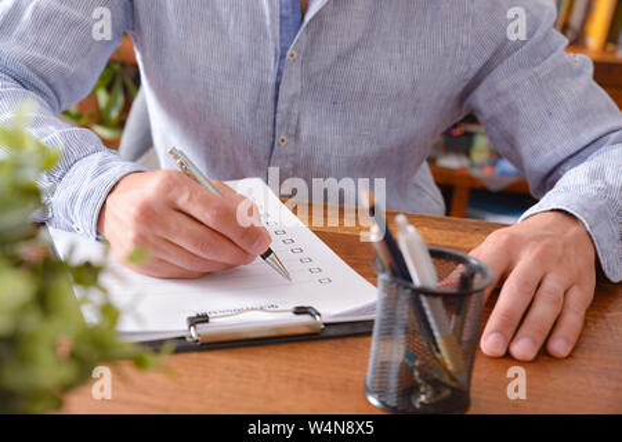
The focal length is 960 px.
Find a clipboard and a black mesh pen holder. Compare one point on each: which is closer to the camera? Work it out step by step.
Clipboard: pixel (263, 330), depth: about 67.5 cm
Black mesh pen holder: pixel (427, 337), depth: about 59.7 cm
Compare the depths: 59.7 < 67.5
Answer: black mesh pen holder
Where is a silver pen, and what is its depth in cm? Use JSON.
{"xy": [210, 187], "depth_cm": 77.3}
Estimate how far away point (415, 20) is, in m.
1.055
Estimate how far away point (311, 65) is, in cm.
104.1
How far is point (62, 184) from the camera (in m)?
0.811
